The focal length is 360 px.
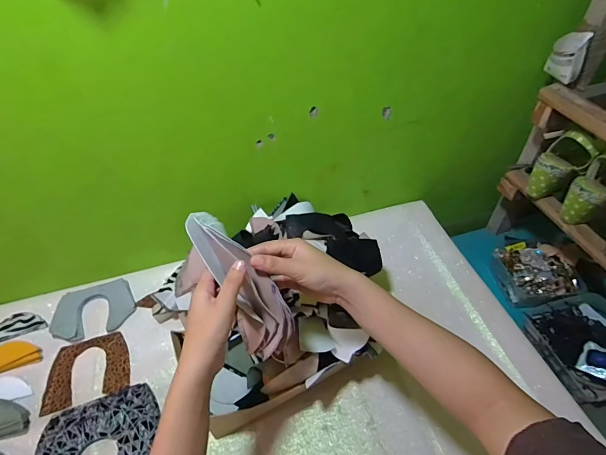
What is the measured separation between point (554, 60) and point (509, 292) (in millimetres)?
491

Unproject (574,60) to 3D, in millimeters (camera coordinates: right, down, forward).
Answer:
(487, -299, 654)

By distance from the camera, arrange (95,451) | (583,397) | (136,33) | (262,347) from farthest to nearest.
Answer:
(583,397)
(95,451)
(136,33)
(262,347)

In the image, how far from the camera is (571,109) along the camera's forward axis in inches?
25.23

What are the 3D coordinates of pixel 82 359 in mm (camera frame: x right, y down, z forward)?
(-413, 247, 683)

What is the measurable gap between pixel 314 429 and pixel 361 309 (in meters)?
0.301

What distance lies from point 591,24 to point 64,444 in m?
1.135

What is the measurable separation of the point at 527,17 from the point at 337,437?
797 mm

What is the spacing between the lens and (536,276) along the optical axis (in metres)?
0.827

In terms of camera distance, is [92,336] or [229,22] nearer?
[229,22]

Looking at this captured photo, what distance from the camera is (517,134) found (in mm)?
915

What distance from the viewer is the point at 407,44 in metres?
0.629

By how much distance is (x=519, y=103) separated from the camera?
851mm

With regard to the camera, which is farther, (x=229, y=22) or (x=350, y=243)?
(x=350, y=243)

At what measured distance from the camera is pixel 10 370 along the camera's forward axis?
0.668 m

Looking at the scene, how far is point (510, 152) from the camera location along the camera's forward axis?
956 millimetres

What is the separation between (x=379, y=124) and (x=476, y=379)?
50.7cm

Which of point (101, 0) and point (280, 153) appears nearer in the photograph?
point (101, 0)

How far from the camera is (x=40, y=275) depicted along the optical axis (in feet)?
2.421

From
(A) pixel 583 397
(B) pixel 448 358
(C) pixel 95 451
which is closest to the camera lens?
(B) pixel 448 358

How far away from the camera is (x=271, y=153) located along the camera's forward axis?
2.305 feet

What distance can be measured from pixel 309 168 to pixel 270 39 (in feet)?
0.872

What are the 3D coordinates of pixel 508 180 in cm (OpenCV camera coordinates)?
(45.9, -10.4, 81.5)
